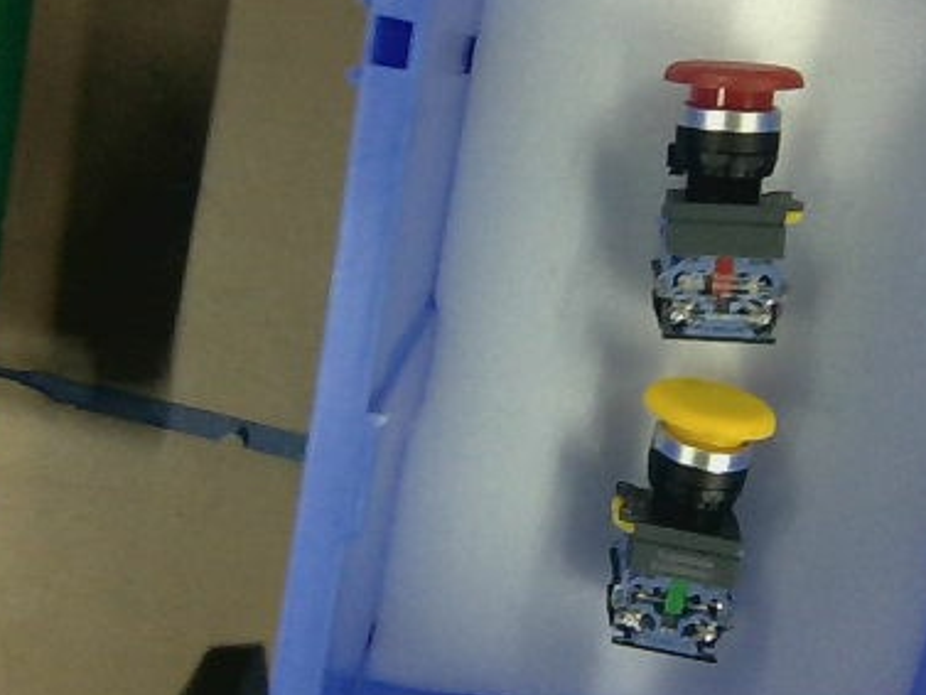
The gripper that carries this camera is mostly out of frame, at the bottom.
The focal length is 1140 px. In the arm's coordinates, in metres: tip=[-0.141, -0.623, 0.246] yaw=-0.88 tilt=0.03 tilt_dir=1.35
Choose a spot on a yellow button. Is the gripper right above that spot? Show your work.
Yellow button: pixel (713, 416)
Where the gripper would land: (578, 382)
Offset right in the picture ≈ 0.038 m
Offset up in the picture ≈ -0.004 m
Picture right, in the arm's axes = (cos(yaw), sin(yaw)) = (cos(-0.88), sin(-0.88)) = (0.637, -0.771)
Picture up, in the arm's axes = (-sin(yaw), cos(yaw)) = (0.771, 0.637)
Move = offset right × picture right + offset up × picture up = 0.038 × (0.637, -0.771) + (-0.004) × (0.771, 0.637) = (0.021, -0.032) m
Target = tip + move = (-0.141, -0.623) + (0.021, -0.032) = (-0.120, -0.655) m
Distance to move = √(0.021² + (-0.032)²) = 0.038 m
Lined up (within 0.02 m)? 0.038 ≥ 0.02, so no
